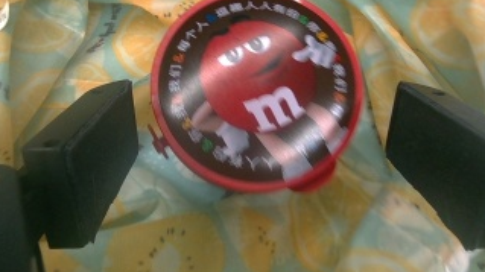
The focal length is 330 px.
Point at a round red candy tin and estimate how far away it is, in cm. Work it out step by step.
Position in the image: (257, 88)
Endpoints: (152, 89), (361, 89)
Apparent size = 361 - 152 = 209 px
Real size ≈ 5.7 cm
Distance = focal length · real size / apparent size = 330 · 5.7 / 209 = 9.0 cm
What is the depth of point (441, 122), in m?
0.081
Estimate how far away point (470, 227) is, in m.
0.075
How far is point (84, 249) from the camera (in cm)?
11.8
